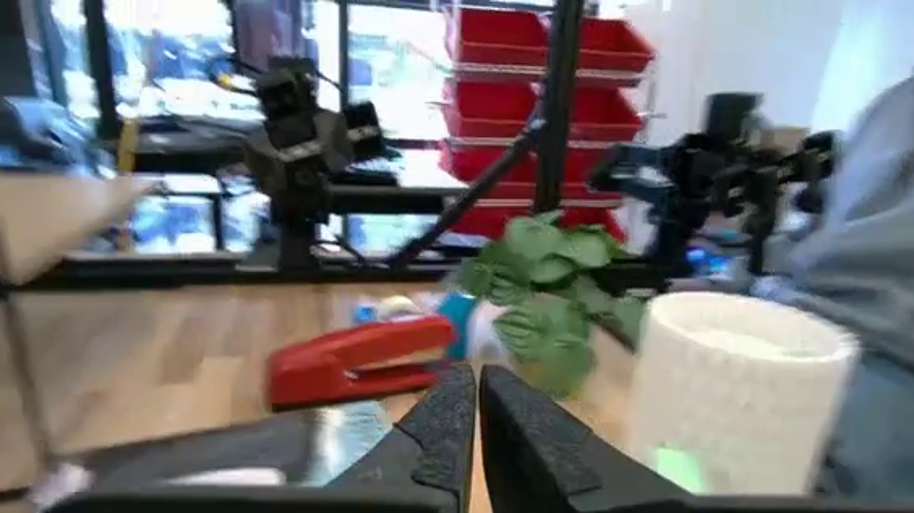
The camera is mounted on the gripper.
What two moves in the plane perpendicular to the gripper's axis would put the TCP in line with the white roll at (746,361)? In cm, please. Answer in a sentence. Aligning the claw with the white roll at (746,361) in gripper coordinates takes 16.9 centimetres right and 8.1 centimetres down.
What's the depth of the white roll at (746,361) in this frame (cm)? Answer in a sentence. In this image, the depth of the white roll at (746,361) is roughly 29.5 centimetres.
